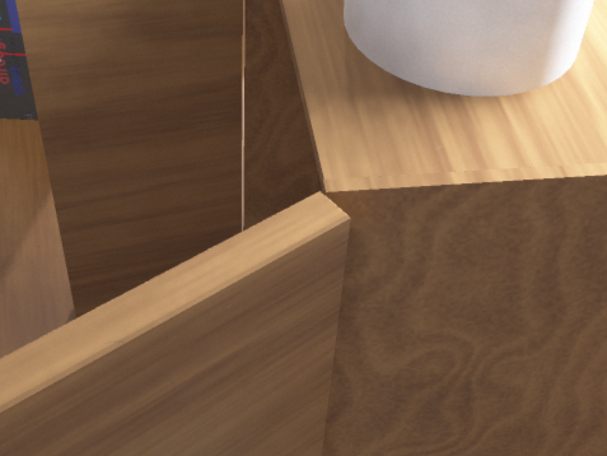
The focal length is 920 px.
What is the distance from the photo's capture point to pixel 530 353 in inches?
13.65

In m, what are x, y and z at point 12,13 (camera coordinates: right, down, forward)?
(-0.216, -0.159, 0.690)

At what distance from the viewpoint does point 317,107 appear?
29.8 centimetres

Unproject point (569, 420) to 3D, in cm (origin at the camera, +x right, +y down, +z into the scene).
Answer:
(11.3, 8.2, 38.8)

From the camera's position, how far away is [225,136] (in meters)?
0.549

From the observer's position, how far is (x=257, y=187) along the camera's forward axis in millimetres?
581

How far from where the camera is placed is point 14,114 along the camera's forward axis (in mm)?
758

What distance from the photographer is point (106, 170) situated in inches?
21.22

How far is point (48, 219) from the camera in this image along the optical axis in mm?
685

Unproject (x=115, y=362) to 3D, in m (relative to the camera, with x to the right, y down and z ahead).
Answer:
(-0.047, 0.033, 0.232)

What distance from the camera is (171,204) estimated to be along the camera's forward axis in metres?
0.574

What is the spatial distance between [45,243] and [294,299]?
43.6 centimetres

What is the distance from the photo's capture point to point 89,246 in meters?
0.578
